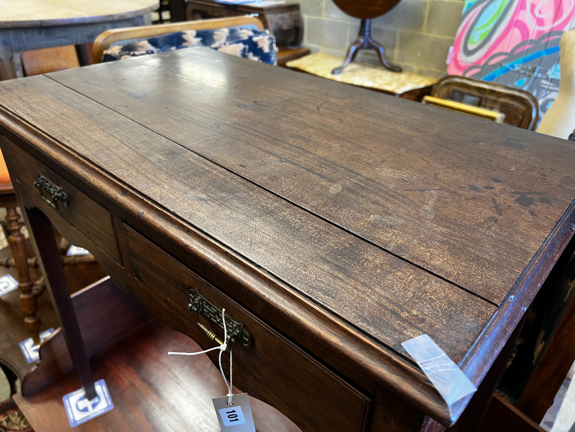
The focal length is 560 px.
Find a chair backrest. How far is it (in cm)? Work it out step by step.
Location: (165, 30)
Edge pixels: (94, 42), (259, 19)
Apparent size = √((259 - 94)² + (42 - 19)²) = 167 px
Physical size ≈ 45.3 cm
Distance = focal length · physical size / apparent size = 560 · 45.3 / 167 = 151.9 cm
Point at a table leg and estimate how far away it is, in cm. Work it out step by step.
Location: (60, 296)
Edge pixels: (34, 208), (93, 398)
Apparent size = √((93 - 34)² + (398 - 208)²) = 199 px
Physical size ≈ 41.5 cm
Distance = focal length · physical size / apparent size = 560 · 41.5 / 199 = 116.8 cm
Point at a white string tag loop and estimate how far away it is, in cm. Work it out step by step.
Location: (222, 350)
Edge pixels: (222, 310), (232, 404)
Apparent size = √((232 - 222)² + (404 - 310)²) = 95 px
Physical size ≈ 13.1 cm
Distance = focal length · physical size / apparent size = 560 · 13.1 / 95 = 77.2 cm
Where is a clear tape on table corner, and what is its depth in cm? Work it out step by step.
Location: (441, 374)
Edge pixels: (415, 338), (465, 405)
Apparent size = √((465 - 415)² + (405 - 338)²) = 84 px
Physical size ≈ 9.2 cm
Distance = focal length · physical size / apparent size = 560 · 9.2 / 84 = 61.3 cm
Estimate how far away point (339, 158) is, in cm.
86.3
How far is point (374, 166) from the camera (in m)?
0.84
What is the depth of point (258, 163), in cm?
84.6
